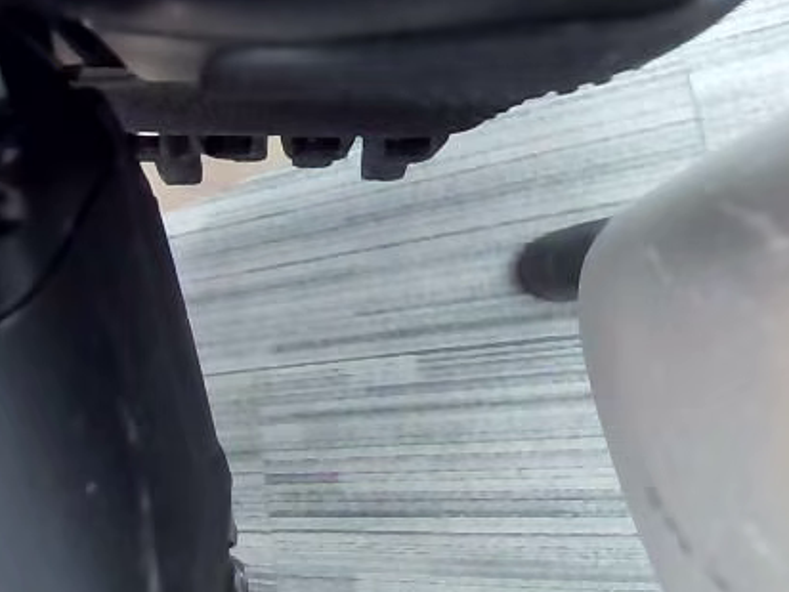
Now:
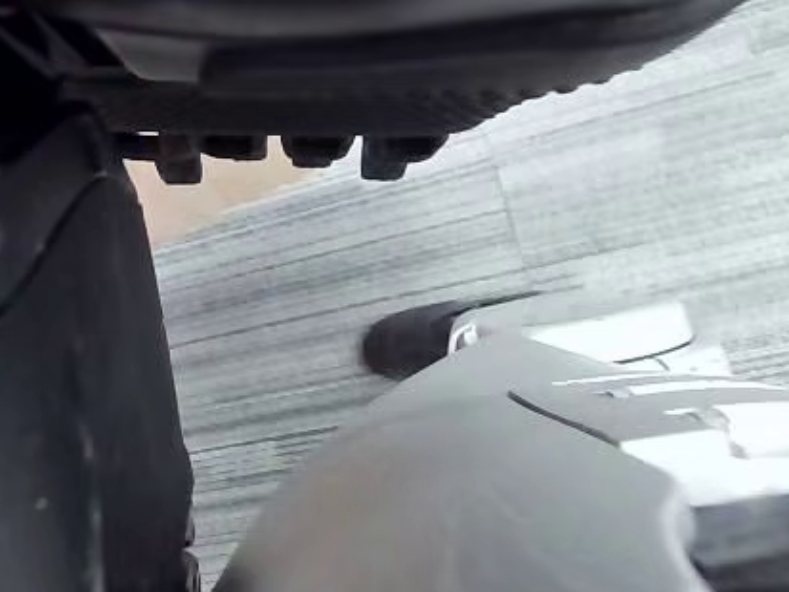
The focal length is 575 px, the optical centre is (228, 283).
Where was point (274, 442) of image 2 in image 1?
[413, 357]
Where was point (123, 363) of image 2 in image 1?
on the gripper
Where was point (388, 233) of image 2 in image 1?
[554, 145]
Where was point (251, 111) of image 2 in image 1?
on the gripper
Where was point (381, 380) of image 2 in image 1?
[535, 300]
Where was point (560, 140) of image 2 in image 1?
[767, 41]
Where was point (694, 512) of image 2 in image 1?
out of view
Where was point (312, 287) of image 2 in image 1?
[463, 202]
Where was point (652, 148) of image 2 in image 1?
out of view
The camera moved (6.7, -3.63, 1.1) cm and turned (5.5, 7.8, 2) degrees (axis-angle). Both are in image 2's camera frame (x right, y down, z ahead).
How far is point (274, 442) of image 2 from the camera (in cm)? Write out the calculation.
Match in image 1: (413, 357)
Lens distortion: small
Without the rotation = (413, 357) rotated by (-5.5, -7.8, -2) degrees = (335, 405)
Shift in x = 335 - 274 = 61 px
Pixels from centre = 335 - 228 = 107 px
Depth = (focal length * move right - pixels from centre * move ahead) / shift = (575 * 6.7 - 107 * 1.1) / 61 = (3852.5 - 117.7) / 61 = 3734.8 / 61 = 61.2 cm
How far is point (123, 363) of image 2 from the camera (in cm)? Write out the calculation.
Match in image 1: it moves with the camera, so can't triangulate
Estimated depth ≈ 6.1 cm
